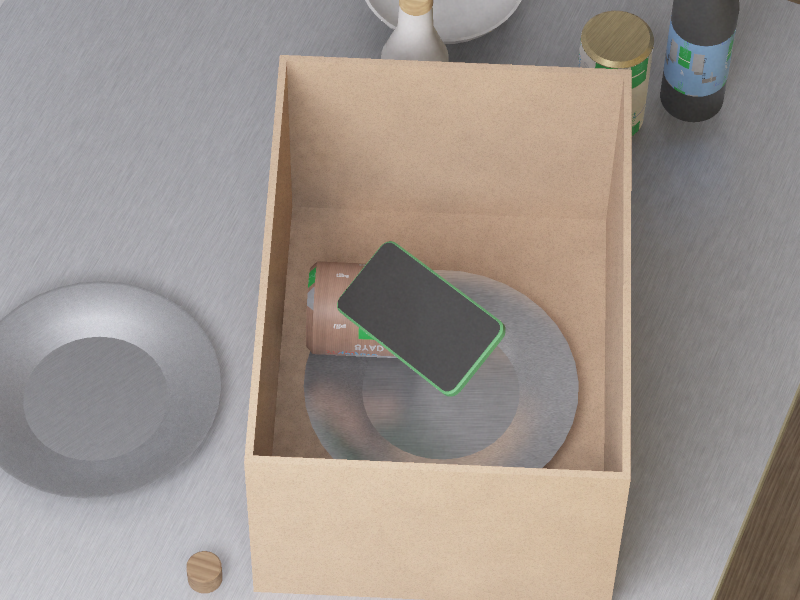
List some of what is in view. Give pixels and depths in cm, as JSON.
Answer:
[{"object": "plate", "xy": [102, 389], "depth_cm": 248.8}, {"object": "cylinder", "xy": [204, 572], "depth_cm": 237.0}]

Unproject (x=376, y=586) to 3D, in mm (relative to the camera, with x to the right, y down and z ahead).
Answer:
(-20, 239, 2368)

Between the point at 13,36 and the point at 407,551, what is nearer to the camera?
the point at 407,551

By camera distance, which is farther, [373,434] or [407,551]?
[373,434]

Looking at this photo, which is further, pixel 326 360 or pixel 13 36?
pixel 13 36

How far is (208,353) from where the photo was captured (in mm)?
2490

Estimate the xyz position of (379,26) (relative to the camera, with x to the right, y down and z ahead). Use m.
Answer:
(-0.020, -0.262, 2.717)

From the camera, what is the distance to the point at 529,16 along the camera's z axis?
272.5 cm

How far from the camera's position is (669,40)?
2594 millimetres

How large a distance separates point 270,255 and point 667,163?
485 millimetres

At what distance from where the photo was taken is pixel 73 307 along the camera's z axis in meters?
2.522

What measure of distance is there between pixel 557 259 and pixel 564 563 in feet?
1.168

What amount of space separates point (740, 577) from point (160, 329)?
1140 mm

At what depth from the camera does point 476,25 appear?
8.891 ft

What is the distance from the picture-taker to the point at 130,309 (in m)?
2.522

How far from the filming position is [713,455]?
246.3 centimetres

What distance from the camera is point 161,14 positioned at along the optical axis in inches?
107.17

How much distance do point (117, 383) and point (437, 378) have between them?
317 millimetres
